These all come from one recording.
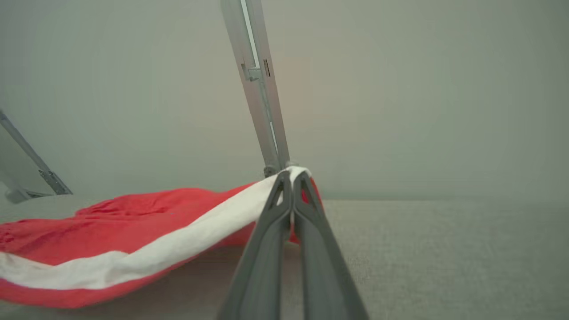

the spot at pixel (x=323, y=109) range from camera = 487 mm.
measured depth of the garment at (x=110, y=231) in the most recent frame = 205 mm.
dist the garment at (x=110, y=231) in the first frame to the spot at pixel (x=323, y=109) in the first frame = 419 mm.
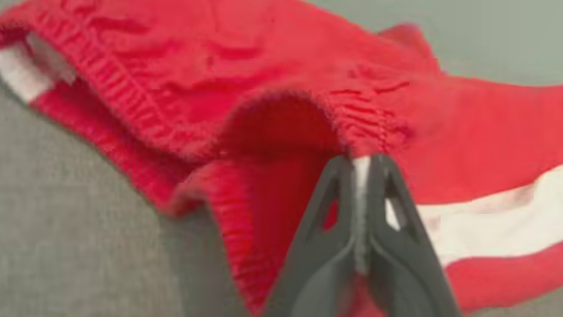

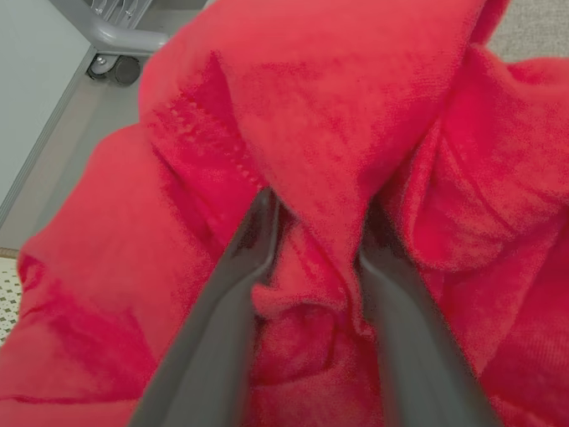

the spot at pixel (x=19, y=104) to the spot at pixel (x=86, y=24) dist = 176 mm.
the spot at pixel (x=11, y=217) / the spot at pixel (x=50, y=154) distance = 117 mm.
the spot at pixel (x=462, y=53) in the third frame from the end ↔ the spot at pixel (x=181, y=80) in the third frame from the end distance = 571 mm.
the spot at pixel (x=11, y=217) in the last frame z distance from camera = 639 mm.
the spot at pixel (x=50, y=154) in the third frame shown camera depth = 686 mm.
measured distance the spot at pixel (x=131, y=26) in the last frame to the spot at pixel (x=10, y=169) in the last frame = 333 mm.
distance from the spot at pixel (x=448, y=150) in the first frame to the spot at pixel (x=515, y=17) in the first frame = 257 mm.
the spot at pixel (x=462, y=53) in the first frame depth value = 374 mm.
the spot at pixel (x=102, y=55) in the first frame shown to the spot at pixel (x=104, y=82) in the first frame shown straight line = 73 mm.
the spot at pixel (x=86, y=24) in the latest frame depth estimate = 666 mm.
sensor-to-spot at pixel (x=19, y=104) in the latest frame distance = 608 mm.
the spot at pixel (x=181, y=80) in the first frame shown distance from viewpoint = 514 mm.
